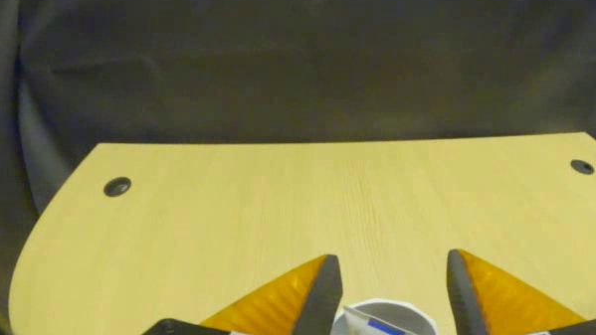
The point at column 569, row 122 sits 0.595 meters from the camera.
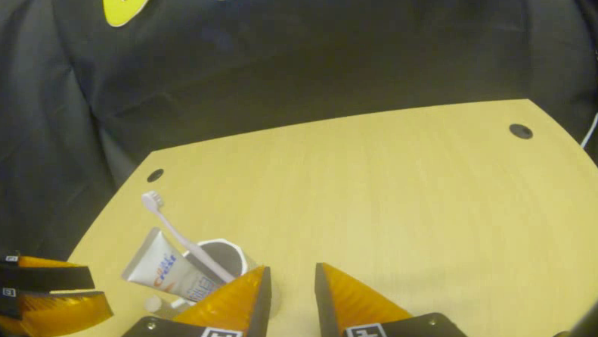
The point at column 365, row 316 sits 0.085 meters from the camera.
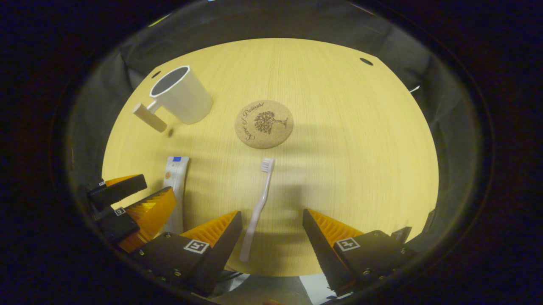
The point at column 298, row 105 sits 0.212 meters from the camera.
